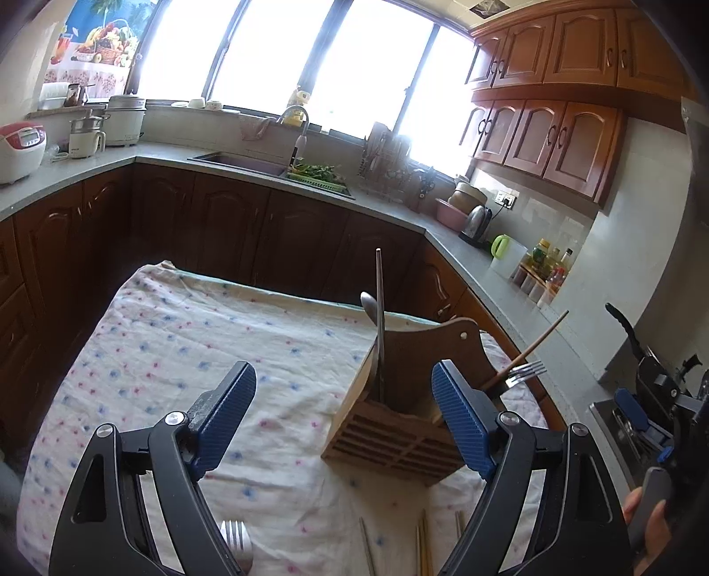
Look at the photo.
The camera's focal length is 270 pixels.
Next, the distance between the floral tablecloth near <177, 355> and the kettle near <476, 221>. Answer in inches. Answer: 55.8
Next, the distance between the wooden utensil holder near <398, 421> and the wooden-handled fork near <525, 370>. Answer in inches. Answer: 5.5
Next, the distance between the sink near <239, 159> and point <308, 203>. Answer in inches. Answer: 24.7
